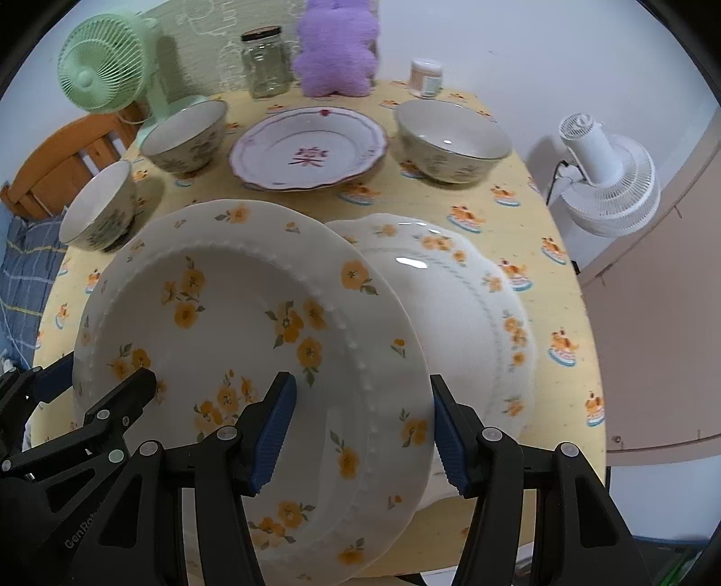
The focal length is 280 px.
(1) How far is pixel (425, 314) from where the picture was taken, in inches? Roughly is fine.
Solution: Pixel (425, 314) lies at roughly 8 in from the camera.
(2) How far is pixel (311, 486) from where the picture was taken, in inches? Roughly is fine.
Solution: Pixel (311, 486) lies at roughly 4 in from the camera.
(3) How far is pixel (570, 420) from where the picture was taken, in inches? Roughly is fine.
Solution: Pixel (570, 420) lies at roughly 7 in from the camera.
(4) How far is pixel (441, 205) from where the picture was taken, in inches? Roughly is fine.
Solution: Pixel (441, 205) lies at roughly 11 in from the camera.
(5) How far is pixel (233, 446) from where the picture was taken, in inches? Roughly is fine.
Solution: Pixel (233, 446) lies at roughly 3 in from the camera.
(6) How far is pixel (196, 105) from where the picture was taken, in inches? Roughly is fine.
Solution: Pixel (196, 105) lies at roughly 10 in from the camera.
